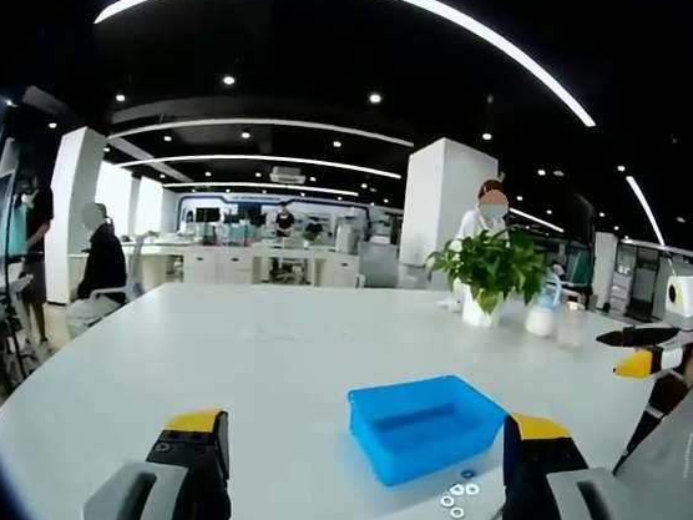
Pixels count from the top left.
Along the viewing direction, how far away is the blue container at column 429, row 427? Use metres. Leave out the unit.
0.28
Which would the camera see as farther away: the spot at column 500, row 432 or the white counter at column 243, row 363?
white counter at column 243, row 363
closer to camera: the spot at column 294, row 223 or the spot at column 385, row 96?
spot at column 385, row 96
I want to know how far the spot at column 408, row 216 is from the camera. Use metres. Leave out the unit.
3.64
